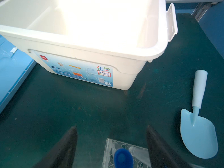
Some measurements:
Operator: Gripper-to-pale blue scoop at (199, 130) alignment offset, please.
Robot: Right: 8.2 inches, down: 4.6 inches
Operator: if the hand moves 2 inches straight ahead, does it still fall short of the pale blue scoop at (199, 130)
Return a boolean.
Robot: True
